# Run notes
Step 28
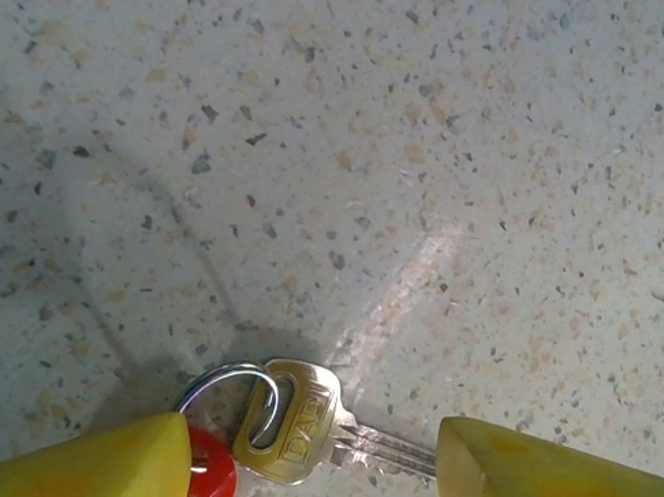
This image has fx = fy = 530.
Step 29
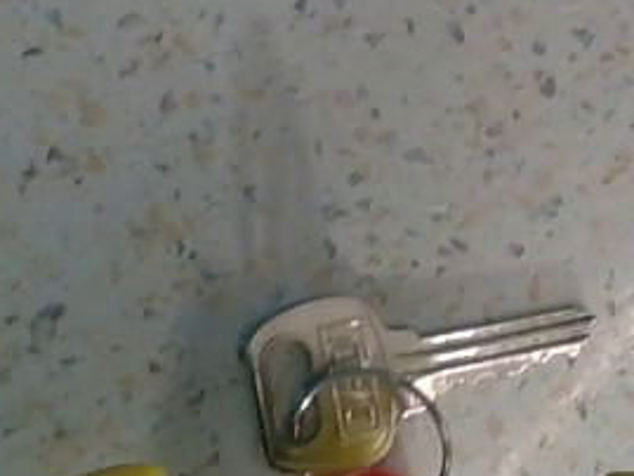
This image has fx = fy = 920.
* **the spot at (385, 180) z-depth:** 0.133 m
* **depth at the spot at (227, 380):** 0.131 m
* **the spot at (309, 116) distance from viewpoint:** 0.131 m
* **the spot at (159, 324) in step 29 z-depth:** 0.129 m
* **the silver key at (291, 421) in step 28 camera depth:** 0.108 m
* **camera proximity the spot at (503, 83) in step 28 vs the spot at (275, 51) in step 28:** the spot at (275, 51) in step 28
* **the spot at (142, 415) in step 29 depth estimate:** 0.129 m
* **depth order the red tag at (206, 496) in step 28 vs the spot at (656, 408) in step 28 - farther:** the spot at (656, 408) in step 28
